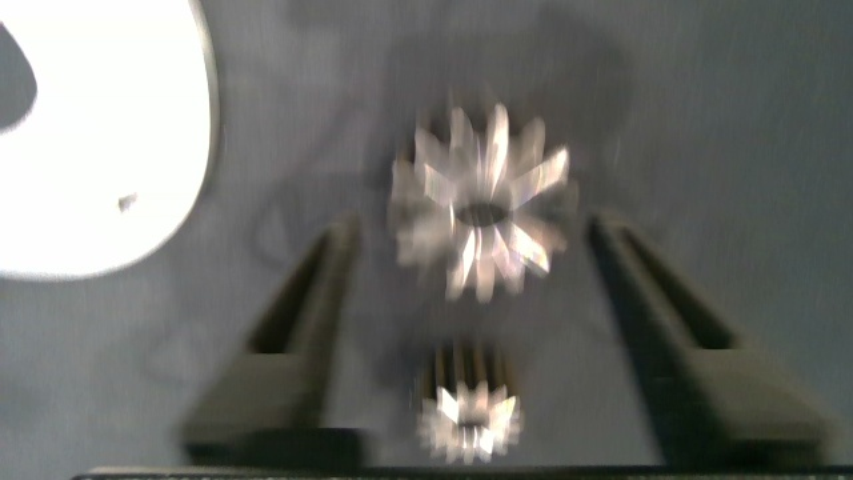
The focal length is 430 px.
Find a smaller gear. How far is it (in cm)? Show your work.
Location: (469, 426)
Endpoints: (421, 404), (519, 404)
Size in the image = 519 - 421 = 98 px
True size ~ 3.8 cm
Distance from the camera = focal length * true size / size in the image = 430 * 3.8 / 98 = 16.7 cm
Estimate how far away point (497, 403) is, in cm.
16.6
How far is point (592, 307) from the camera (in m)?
0.172
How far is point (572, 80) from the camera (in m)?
0.127
